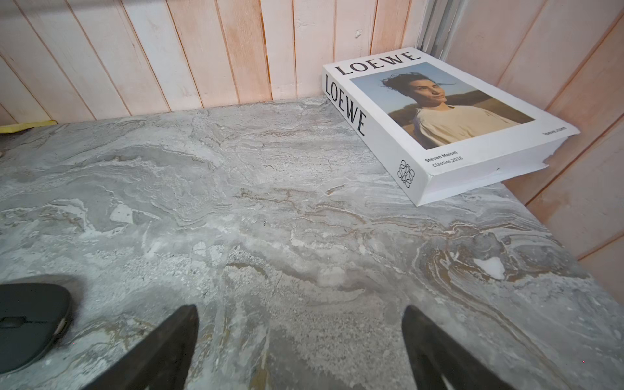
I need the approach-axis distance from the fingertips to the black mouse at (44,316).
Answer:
Close to 1.7 in.
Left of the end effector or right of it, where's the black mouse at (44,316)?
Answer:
Left, as far as I can tell.
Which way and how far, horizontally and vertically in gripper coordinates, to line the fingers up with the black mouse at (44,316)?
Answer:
Go 7.7 in to the left and 2.5 in down.
